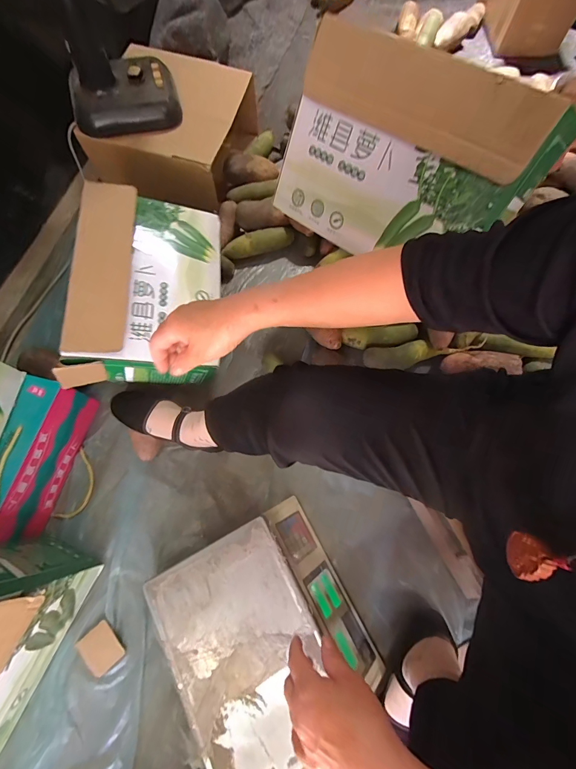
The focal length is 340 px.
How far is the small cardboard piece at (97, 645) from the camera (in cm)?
61.1
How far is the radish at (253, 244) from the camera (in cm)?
87.7
